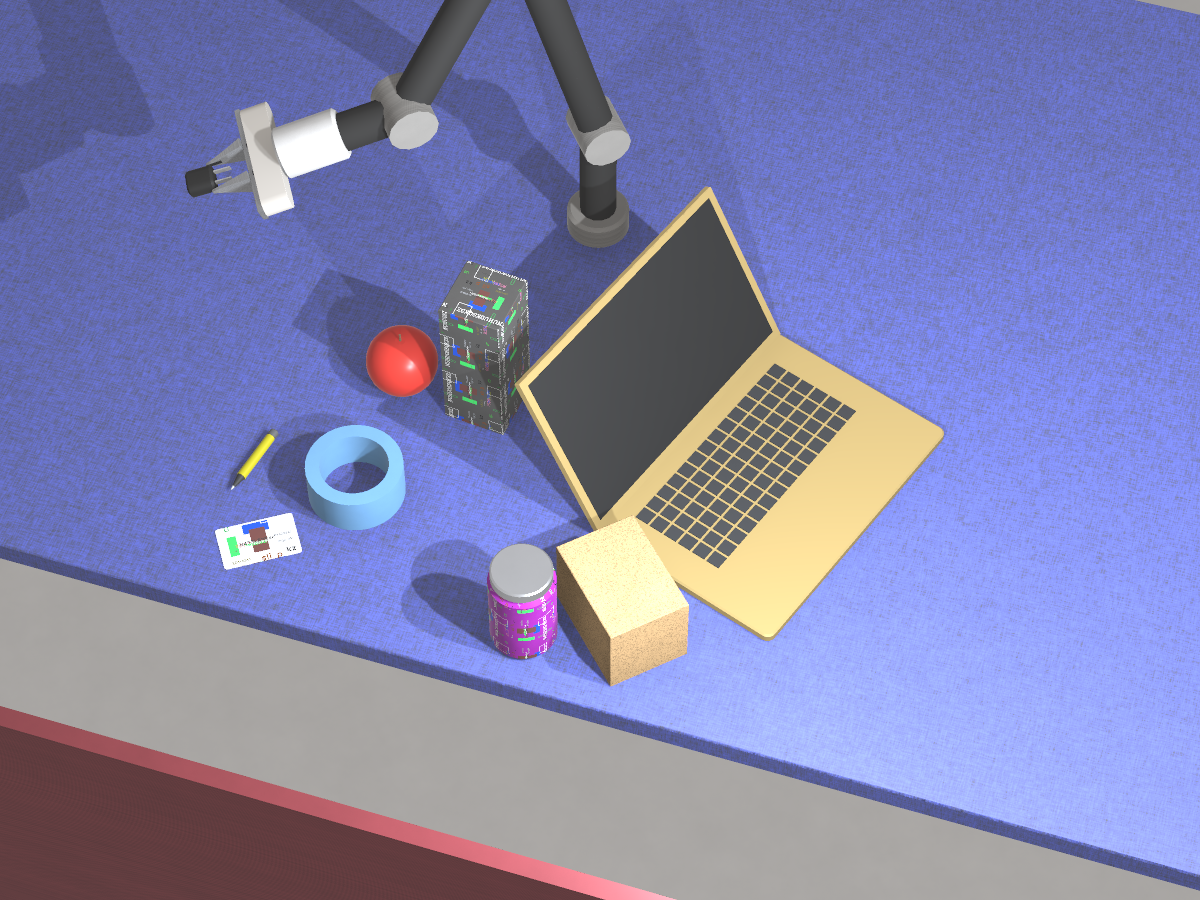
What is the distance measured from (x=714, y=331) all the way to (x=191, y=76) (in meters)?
0.774

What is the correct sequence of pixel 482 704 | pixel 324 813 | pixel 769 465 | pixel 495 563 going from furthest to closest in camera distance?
pixel 482 704, pixel 769 465, pixel 495 563, pixel 324 813

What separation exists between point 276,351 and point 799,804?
1.030 metres

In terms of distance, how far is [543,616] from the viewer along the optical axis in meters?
3.161

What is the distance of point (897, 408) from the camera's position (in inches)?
133.80

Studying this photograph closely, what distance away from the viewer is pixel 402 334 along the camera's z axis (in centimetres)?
338.2

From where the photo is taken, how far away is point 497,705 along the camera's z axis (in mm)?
4118

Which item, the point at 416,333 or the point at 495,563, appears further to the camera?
the point at 416,333

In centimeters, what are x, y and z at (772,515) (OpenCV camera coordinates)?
(18.8, 7.1, 331.4)

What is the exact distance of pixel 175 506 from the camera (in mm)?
3336

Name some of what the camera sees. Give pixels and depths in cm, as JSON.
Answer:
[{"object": "box", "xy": [484, 346], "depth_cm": 327.1}, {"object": "jar", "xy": [522, 601], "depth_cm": 312.9}]

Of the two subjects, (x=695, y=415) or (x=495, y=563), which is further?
(x=695, y=415)

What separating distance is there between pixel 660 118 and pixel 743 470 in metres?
0.536

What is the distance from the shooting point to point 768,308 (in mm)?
3442

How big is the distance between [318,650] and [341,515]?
902mm

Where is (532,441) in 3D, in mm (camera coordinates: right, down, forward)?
(-75, -9, 3387)

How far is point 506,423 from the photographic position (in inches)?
133.36

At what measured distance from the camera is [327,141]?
3202 mm
